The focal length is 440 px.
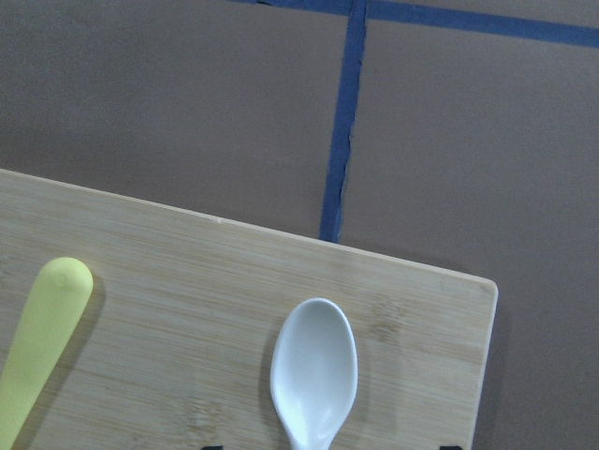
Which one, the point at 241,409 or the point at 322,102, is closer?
the point at 241,409

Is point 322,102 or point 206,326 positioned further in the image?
point 322,102

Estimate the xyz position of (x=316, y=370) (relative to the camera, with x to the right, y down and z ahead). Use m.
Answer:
(0.007, 0.056, 0.171)

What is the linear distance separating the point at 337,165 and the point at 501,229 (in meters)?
0.080

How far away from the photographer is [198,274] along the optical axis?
0.601 ft

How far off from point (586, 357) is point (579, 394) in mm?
16

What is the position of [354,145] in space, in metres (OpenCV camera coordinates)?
(0.025, -0.038, 0.205)

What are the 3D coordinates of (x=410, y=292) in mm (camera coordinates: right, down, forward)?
(46, 27, 181)

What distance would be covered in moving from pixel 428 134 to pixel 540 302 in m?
0.091

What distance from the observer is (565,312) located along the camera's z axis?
193 millimetres

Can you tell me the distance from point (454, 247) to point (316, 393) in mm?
89

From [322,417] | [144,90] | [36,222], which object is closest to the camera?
[322,417]

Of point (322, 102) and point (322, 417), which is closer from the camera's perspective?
point (322, 417)

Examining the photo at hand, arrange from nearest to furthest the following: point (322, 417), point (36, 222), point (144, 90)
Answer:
point (322, 417) < point (36, 222) < point (144, 90)

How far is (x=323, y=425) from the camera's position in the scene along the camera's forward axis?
0.166 meters

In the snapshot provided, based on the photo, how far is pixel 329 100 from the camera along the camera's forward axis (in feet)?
0.681

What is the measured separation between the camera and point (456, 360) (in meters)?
0.177

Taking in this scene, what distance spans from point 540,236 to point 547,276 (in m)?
0.018

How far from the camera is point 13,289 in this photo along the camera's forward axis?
7.24 inches

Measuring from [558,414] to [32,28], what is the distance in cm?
30.4

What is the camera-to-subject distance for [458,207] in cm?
20.0

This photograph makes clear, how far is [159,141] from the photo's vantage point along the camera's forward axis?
0.677ft

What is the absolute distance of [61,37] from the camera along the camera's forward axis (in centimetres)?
21.3
